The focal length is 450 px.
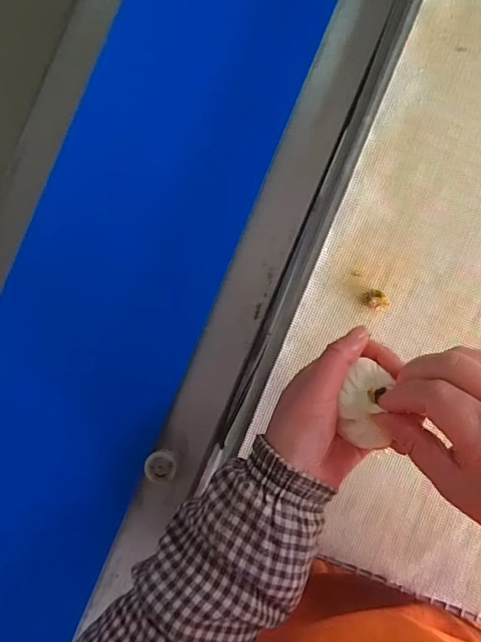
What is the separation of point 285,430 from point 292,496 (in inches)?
1.52

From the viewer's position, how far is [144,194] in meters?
0.574

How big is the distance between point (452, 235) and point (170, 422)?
1.026 feet

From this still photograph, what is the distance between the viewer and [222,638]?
26.9 cm

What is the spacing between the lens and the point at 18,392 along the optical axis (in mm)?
544

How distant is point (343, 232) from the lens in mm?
369

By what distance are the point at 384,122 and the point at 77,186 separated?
32.7 centimetres

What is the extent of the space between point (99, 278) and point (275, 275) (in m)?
0.249

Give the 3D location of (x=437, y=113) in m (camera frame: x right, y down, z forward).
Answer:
(0.169, -0.176, 0.359)

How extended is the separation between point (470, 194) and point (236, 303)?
232 millimetres

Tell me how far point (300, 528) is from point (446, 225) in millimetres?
264

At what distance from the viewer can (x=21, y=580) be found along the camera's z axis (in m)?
0.610

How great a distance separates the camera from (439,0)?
35.6cm

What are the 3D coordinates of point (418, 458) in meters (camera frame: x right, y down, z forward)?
(0.104, 0.079, 0.249)

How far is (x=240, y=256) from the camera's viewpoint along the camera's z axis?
436 mm

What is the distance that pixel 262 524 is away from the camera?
260mm

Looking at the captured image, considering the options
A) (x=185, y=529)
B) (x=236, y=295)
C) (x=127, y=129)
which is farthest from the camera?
(x=127, y=129)

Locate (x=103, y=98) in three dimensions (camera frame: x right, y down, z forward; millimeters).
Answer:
(-139, -234, 483)

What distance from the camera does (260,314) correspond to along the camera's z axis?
44.1 cm

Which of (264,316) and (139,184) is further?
(139,184)

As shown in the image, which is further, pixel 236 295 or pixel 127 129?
pixel 127 129

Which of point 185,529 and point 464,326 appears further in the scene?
point 464,326

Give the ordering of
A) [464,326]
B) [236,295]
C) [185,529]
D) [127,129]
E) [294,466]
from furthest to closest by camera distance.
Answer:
[127,129]
[236,295]
[464,326]
[185,529]
[294,466]
